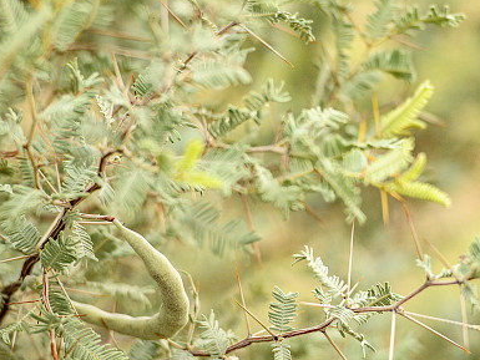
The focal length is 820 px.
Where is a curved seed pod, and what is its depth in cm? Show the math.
Pixel: (166, 293)
Edge pixels: (130, 335), (162, 254)
Apparent size = √((162 − 130)² + (335 − 254)²) = 87 px
True size ≈ 3.5 cm
Depth = focal length × true size / apparent size = 820 × 3.5 / 87 = 33.0 cm
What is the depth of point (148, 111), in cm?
31.2
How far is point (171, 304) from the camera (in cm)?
32.7
